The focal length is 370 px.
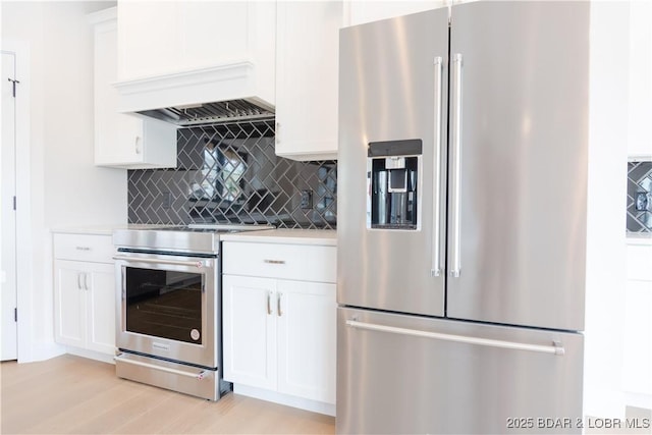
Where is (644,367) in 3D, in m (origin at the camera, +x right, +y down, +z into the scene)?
(1.58, 0.74, 1.85)

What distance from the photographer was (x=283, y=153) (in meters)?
2.30

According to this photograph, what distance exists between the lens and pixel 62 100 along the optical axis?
2.78 metres

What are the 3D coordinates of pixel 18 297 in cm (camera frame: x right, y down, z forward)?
(-216, 56, 262)

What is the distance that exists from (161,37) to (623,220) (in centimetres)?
271

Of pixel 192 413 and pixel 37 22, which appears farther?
pixel 37 22

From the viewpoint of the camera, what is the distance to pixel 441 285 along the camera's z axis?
1.44 meters

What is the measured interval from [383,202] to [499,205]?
0.44 metres

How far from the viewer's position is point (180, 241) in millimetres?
2129

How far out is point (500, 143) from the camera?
1355 millimetres

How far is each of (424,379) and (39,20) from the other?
3.35 meters

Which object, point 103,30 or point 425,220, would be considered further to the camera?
point 103,30

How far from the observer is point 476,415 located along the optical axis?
1.42m

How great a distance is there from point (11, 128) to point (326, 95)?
222cm

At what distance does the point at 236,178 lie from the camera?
280 cm

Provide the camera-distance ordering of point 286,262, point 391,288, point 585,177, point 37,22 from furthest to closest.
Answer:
point 37,22, point 286,262, point 391,288, point 585,177

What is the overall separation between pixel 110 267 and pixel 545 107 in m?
2.60

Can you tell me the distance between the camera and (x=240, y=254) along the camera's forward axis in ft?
6.73

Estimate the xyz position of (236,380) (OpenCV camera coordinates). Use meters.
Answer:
(-0.50, 0.91, 2.08)

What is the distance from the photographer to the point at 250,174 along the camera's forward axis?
2.74 meters

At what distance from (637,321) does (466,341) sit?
1.11 metres

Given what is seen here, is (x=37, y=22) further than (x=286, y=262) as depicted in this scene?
Yes

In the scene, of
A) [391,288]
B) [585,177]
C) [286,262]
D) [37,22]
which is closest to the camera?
[585,177]
